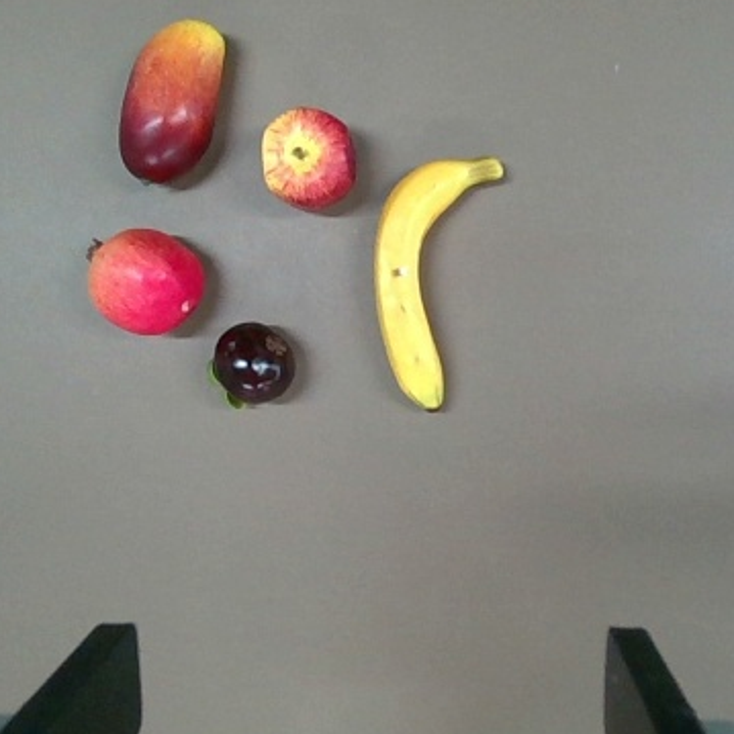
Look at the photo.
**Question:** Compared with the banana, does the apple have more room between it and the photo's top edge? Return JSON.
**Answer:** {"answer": "no"}

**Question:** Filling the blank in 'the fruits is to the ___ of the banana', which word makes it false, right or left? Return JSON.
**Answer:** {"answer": "right"}

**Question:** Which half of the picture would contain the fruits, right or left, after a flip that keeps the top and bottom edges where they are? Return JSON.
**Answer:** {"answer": "right"}

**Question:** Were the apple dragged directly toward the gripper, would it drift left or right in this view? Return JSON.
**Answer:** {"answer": "right"}

